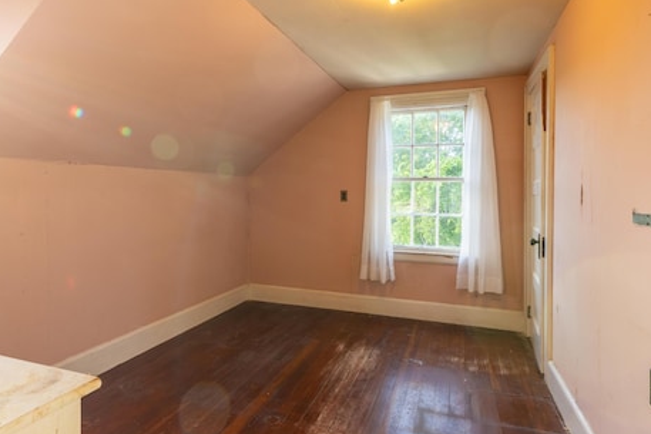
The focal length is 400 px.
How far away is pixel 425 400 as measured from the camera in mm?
2460

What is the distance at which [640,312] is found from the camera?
140cm

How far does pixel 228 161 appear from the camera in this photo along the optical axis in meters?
3.87

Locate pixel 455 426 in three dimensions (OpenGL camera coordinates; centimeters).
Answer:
(69, -112, -220)

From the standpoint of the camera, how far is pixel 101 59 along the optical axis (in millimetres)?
1925

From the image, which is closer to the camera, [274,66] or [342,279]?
[274,66]

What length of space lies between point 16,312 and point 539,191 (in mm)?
3437

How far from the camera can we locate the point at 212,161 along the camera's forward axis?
365cm

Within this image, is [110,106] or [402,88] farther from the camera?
[402,88]

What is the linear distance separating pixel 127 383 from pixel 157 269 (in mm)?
935

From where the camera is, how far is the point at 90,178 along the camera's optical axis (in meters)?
2.57

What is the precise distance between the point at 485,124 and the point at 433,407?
7.94ft

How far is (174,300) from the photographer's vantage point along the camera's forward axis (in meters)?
3.35

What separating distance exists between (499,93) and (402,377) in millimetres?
2599

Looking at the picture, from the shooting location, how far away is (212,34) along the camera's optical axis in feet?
7.29

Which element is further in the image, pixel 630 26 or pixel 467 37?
pixel 467 37

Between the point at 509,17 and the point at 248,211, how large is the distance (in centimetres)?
308

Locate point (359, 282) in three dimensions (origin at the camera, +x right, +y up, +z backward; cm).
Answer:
(34, -67, -413)

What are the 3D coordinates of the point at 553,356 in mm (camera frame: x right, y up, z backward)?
(1421, -872, -2589)

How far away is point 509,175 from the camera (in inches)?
143

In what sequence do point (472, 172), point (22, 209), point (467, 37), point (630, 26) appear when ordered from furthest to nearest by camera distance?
point (472, 172)
point (467, 37)
point (22, 209)
point (630, 26)

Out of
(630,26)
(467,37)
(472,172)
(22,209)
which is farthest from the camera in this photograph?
(472,172)

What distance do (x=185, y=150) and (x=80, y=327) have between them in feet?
4.92
